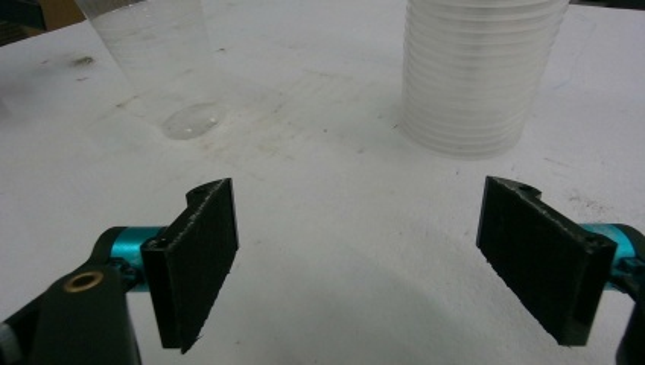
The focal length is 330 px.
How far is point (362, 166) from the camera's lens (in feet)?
0.607

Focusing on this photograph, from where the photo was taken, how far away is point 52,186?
0.199 m

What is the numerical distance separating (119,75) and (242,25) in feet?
0.494

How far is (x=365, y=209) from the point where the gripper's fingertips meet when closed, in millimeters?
52

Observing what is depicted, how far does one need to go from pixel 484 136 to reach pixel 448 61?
45 millimetres

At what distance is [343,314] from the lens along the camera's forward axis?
4.96 inches

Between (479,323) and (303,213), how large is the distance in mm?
88

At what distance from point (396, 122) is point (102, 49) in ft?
1.181

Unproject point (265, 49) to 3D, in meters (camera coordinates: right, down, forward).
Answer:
(-0.056, -0.131, 0.326)

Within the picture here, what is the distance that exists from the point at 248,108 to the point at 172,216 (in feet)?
0.346

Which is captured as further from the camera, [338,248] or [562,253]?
[338,248]

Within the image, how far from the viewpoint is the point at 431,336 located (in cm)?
11.7

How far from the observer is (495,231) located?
93 millimetres

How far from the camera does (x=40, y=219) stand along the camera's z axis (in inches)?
7.05

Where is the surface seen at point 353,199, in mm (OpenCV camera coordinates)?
(16, 9, 167)

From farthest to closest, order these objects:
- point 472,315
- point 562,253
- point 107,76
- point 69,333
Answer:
point 107,76
point 472,315
point 562,253
point 69,333

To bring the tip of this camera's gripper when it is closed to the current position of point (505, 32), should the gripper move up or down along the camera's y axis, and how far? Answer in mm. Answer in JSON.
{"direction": "up", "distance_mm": 69}

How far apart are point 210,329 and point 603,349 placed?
13.7 centimetres

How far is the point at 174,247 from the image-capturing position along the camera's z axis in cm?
6.6

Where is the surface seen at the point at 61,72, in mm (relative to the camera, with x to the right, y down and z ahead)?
(-267, -113, 336)

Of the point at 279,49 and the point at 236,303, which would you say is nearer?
the point at 236,303

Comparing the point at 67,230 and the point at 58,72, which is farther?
the point at 58,72

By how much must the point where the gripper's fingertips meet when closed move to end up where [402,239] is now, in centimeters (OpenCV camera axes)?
(2.7, 1.9, 3.5)

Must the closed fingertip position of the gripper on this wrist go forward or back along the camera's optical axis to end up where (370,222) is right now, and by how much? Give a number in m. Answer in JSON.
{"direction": "forward", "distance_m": 0.043}

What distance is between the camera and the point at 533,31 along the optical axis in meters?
0.138

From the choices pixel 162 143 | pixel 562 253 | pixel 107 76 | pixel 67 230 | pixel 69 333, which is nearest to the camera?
pixel 69 333

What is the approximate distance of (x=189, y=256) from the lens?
0.235ft
